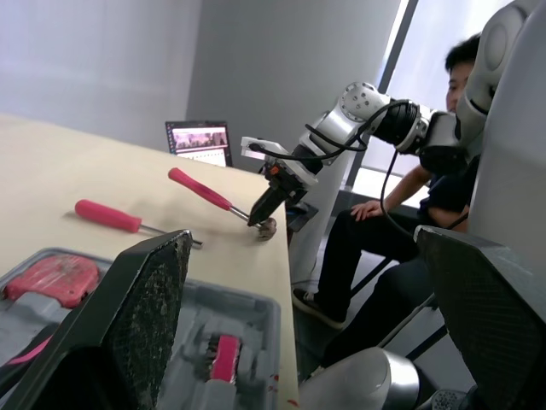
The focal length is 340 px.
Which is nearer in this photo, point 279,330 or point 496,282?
point 496,282

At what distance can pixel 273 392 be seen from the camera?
0.771 ft

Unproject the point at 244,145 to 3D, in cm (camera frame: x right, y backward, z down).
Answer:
(-4.0, -45.1, -7.9)

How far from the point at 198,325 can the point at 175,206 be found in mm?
278

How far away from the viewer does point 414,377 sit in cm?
37.1

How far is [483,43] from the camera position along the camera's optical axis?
336 mm

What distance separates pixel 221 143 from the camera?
3.804ft

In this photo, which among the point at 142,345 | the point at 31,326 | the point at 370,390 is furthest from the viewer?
the point at 370,390

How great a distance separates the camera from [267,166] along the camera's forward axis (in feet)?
1.493

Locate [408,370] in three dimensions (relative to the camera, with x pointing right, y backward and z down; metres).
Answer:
(0.150, -0.374, 0.185)

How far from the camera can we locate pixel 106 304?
2.40 inches

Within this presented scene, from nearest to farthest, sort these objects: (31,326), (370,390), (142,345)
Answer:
(142,345), (31,326), (370,390)

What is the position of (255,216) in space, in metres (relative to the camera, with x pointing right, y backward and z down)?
(-0.027, -0.482, 0.017)

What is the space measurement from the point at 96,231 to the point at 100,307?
16.19 inches

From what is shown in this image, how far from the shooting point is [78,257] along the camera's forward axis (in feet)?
1.045

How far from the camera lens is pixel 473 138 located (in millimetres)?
403

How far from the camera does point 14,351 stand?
0.739ft

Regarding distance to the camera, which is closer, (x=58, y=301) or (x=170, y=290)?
(x=170, y=290)

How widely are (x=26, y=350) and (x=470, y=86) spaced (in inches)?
19.17

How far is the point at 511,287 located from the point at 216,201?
46.2cm

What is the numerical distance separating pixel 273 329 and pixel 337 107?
294mm

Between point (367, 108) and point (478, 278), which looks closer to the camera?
point (478, 278)

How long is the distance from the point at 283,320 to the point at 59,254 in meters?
0.226
